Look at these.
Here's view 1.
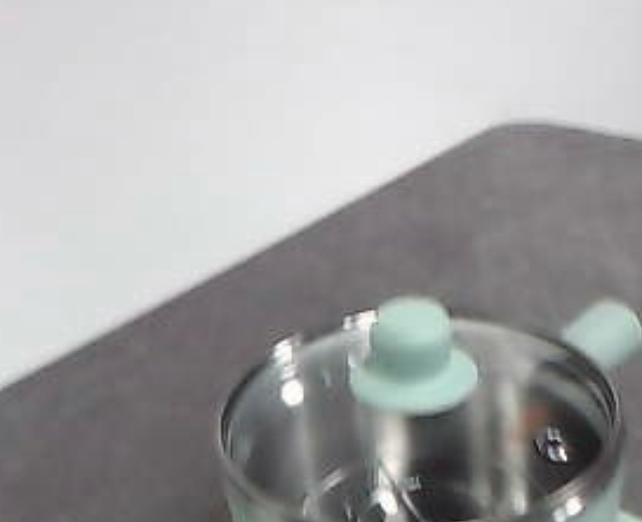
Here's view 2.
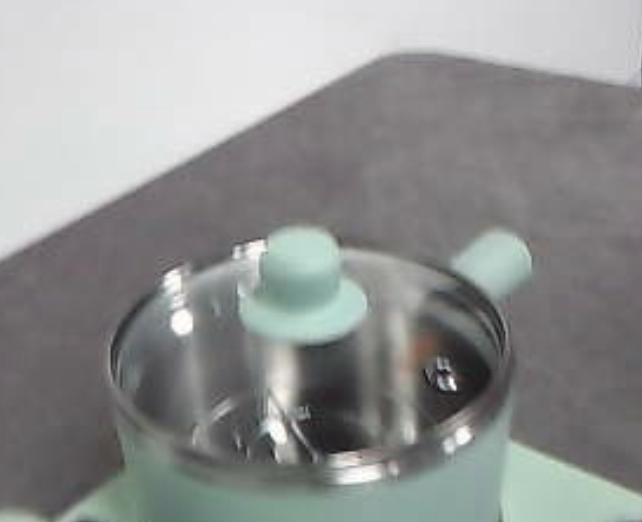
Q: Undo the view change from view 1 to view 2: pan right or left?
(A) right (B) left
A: B
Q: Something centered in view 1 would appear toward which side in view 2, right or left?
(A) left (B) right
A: A
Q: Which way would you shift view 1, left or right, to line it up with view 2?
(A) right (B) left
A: B
